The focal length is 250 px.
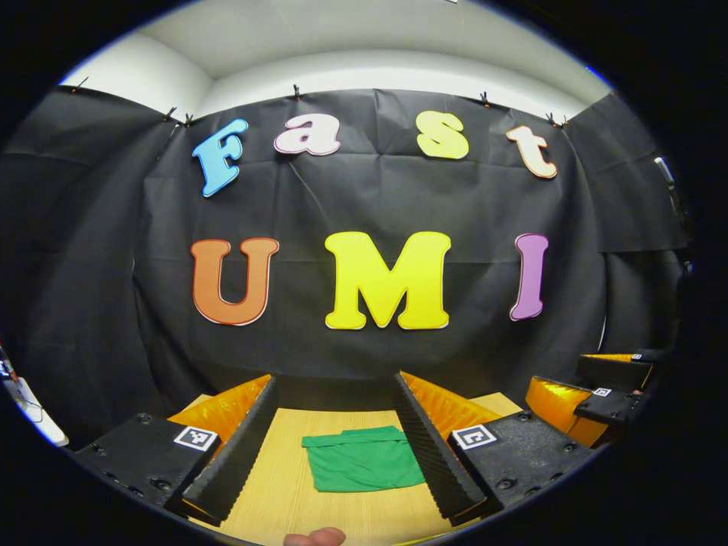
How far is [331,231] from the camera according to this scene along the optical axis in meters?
0.64

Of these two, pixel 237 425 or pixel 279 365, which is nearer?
pixel 237 425

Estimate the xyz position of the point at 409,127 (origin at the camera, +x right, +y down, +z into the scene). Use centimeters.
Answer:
(16.5, -55.3, 66.9)

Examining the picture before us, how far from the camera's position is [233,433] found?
66mm

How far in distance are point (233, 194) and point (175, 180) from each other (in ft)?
0.98

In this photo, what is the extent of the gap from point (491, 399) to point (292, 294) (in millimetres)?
812

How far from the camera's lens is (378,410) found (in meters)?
0.67

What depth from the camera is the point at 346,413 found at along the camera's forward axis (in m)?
0.66

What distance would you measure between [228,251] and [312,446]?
0.67m

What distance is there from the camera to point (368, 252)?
64.1 cm

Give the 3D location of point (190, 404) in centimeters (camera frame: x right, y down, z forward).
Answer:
(-63.1, 56.4, 59.7)

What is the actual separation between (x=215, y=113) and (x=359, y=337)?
1.13 metres

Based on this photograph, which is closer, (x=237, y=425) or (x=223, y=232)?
(x=237, y=425)

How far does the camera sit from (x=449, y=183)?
665 mm

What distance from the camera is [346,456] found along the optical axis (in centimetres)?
43.6

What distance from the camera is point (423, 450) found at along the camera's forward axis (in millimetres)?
74

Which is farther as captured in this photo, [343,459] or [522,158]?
[522,158]
